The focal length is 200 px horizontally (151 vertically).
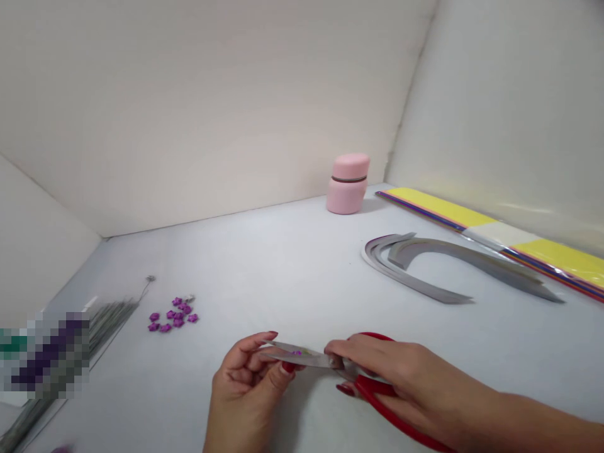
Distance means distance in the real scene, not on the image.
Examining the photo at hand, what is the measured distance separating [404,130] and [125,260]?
0.748m

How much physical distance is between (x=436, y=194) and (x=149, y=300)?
663 millimetres

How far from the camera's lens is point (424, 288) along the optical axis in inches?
12.88

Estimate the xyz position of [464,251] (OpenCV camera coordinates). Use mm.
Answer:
(255, 55, 401)

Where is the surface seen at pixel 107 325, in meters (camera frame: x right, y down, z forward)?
(-0.285, 0.197, 0.227)

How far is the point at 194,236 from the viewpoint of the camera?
16.45 inches

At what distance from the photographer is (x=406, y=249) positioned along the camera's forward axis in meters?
0.399

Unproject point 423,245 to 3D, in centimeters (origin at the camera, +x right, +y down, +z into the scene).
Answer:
(20.3, 4.4, 41.2)

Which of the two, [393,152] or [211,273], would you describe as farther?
[393,152]

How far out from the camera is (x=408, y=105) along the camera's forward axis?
0.515 meters

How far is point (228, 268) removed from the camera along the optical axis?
33.9cm

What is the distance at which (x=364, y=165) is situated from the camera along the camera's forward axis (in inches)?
17.06

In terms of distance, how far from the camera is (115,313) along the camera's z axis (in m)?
0.242

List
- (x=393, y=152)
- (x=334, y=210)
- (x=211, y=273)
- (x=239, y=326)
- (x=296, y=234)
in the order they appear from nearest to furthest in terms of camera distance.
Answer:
1. (x=239, y=326)
2. (x=211, y=273)
3. (x=296, y=234)
4. (x=334, y=210)
5. (x=393, y=152)

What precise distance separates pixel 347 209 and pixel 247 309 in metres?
0.363

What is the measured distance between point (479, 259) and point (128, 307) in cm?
56.4

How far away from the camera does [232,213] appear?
51.3cm

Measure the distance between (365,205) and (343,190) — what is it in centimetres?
10.9

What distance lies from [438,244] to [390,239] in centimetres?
7.7

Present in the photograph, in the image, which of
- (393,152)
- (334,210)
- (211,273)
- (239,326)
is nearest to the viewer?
(239,326)

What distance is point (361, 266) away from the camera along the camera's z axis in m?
0.358

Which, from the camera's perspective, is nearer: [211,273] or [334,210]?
[211,273]

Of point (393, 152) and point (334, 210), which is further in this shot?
point (393, 152)
